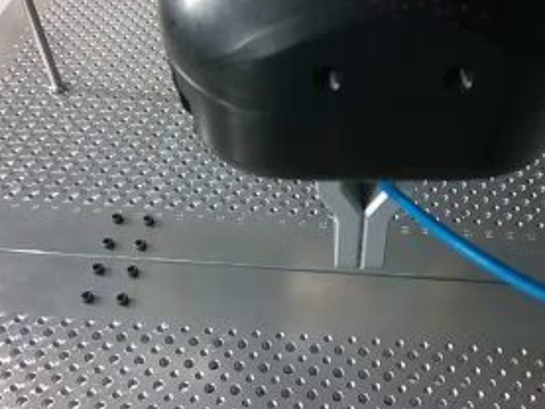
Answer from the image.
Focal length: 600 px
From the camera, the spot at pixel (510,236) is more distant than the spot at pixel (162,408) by 9.9 centimetres.
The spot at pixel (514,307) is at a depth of 50.5 centimetres.
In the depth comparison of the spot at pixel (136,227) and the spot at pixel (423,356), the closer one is the spot at pixel (423,356).
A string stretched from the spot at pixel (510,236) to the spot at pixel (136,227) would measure 35.8 centimetres.
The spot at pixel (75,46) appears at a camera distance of 79.1 centimetres.
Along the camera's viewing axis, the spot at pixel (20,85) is 73.7 centimetres out.
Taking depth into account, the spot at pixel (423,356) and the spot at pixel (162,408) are 21.0 centimetres apart.
